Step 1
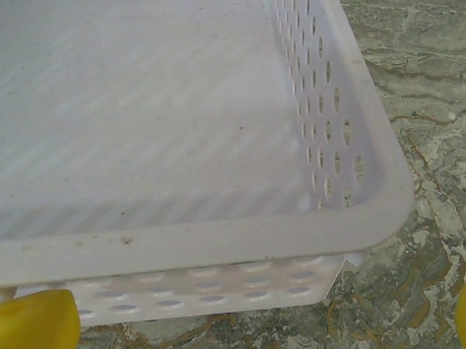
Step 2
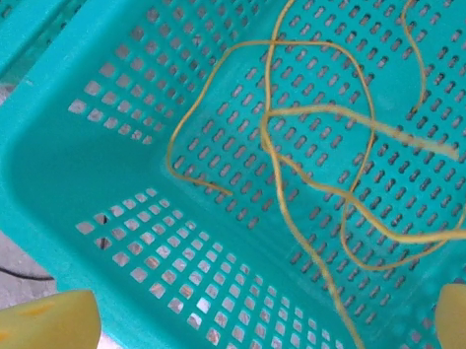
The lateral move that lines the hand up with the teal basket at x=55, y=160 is 93 mm left.
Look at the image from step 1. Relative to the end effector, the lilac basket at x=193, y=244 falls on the left.
